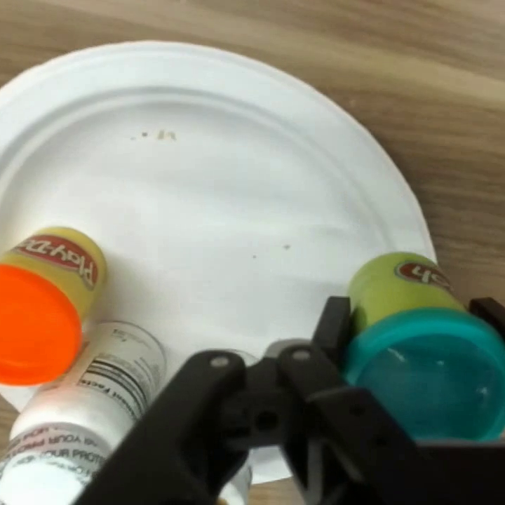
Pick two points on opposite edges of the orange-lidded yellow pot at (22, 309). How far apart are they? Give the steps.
Physical span ≈ 5.1 cm
Edges: (0, 257), (60, 376)
Span in the image = √((60 - 0)² + (376 - 257)²) = 133 px
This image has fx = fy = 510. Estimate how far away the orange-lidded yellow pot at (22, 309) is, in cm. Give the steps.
Distance = focal length × physical span / span in the image = 510 × 5.1 / 133 = 19.6 cm
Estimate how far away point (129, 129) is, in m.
0.209
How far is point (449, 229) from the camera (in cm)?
22.8
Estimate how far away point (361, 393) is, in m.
0.101
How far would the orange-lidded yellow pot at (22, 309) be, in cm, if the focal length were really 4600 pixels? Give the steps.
Distance = focal length × physical span / span in the image = 4600 × 5.1 / 133 = 176.4 cm
